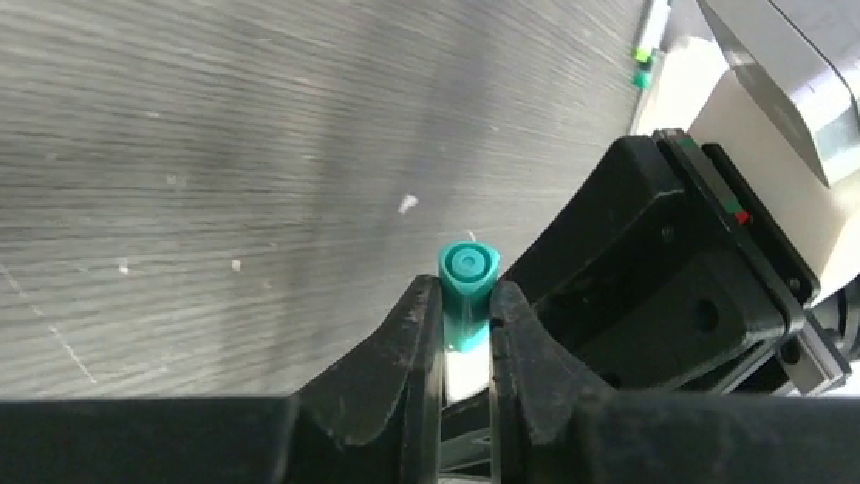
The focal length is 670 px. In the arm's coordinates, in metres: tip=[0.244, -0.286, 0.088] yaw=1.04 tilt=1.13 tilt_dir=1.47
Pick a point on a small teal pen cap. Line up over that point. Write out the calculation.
Small teal pen cap: pixel (466, 259)
Going straight down, the gripper lands at: (234, 227)
Error right in the image ≈ -0.006 m, after correcting for the viewing angle (in raw pixels, the point is right of the landing spot)
Error up in the image ≈ 0.014 m, after correcting for the viewing angle (in raw pixels, the point is below the landing spot)
Image right, in the arm's axes = (cos(yaw), sin(yaw)) = (cos(1.04), sin(1.04)) = (0.506, 0.862)
Image up, in the arm's axes = (-sin(yaw), cos(yaw)) = (-0.862, 0.506)
Move = error right × image right + error up × image up = -0.006 × (0.506, 0.862) + 0.014 × (-0.862, 0.506) = (-0.015, 0.002) m
Goal = tip + move = (0.244, -0.286) + (-0.015, 0.002) = (0.229, -0.284) m
Distance to move = √((-0.015)² + 0.002²) = 0.015 m
Lined up before moving (within 0.02 m)? 0.015 < 0.02, so yes
